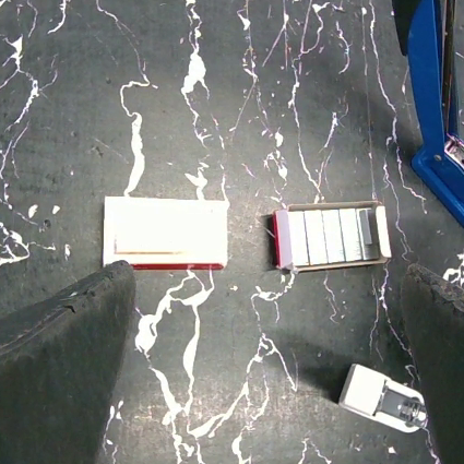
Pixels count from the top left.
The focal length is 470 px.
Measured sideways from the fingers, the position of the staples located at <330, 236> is 3.9 cm to the right.
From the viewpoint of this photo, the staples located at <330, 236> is 30.9 cm away.
